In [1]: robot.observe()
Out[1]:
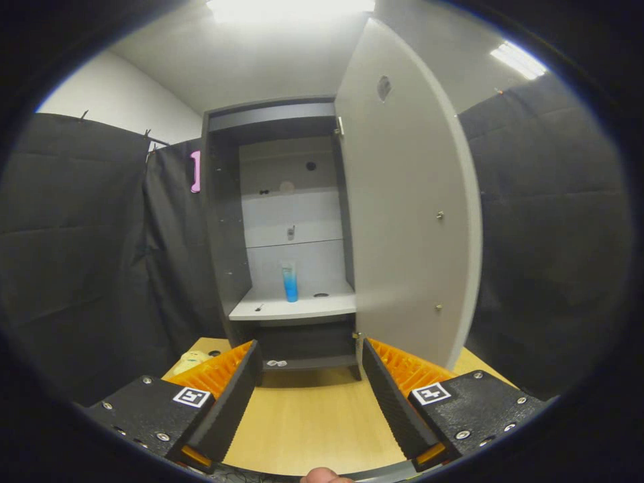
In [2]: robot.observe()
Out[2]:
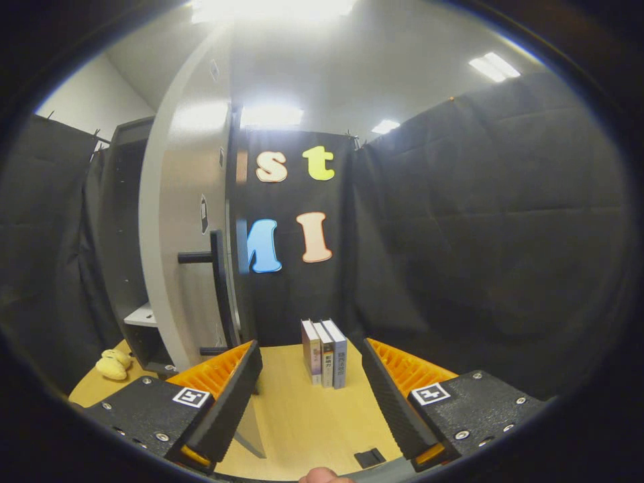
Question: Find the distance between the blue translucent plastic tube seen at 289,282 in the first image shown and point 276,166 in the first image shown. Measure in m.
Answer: about 0.472 m

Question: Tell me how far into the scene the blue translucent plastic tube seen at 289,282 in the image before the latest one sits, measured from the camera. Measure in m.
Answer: about 0.593 m

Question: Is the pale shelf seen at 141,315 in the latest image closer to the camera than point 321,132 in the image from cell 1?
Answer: yes

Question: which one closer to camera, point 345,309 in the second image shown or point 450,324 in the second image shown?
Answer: point 450,324 in the second image shown

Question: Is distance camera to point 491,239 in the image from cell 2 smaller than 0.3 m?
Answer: no

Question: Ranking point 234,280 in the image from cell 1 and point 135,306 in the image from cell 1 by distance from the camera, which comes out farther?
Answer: point 135,306 in the image from cell 1

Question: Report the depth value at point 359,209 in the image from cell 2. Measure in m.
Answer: about 1.251 m

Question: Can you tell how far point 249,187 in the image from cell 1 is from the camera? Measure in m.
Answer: about 0.743 m

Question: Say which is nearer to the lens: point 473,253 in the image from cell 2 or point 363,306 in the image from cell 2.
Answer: point 473,253 in the image from cell 2

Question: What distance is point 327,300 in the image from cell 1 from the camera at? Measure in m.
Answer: about 0.576 m

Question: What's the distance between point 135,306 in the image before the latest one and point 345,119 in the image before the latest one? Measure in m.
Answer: about 1.256 m

